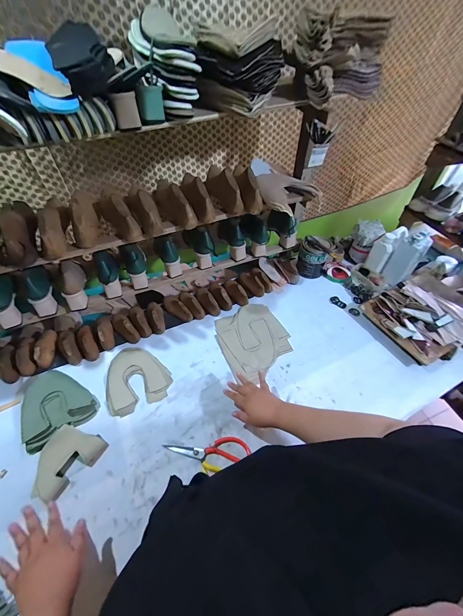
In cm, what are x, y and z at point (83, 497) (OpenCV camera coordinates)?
(-33.3, 42.4, 60.3)

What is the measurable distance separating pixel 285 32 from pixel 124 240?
823 mm

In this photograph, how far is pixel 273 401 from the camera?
1.975 feet

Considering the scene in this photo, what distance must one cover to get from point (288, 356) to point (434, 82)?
1.40 m

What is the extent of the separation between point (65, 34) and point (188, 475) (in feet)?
3.12

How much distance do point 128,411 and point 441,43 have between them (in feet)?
5.87

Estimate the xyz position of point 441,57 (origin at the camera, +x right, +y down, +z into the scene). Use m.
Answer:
(0.876, -1.047, 1.125)

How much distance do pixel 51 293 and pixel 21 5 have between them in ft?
2.20

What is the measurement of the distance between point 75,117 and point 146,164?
48.5 centimetres

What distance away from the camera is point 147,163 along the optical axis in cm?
94.2

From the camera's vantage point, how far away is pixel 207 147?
986mm

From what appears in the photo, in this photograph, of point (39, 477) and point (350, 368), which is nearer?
point (39, 477)

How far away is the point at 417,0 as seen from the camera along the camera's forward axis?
0.94m

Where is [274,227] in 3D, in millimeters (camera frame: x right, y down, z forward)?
(164, -308, 1023)

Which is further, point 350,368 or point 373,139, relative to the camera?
point 373,139

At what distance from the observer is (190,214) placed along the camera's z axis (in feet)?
2.37

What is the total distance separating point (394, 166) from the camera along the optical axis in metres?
1.46

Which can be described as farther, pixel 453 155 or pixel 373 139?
pixel 373 139

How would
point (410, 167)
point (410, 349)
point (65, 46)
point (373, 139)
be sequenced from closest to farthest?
point (65, 46)
point (410, 349)
point (373, 139)
point (410, 167)

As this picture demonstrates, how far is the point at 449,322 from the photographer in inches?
33.50

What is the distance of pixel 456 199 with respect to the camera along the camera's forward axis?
1.16 meters

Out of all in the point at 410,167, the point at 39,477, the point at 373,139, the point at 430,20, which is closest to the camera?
the point at 39,477

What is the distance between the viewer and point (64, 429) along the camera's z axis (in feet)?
2.26
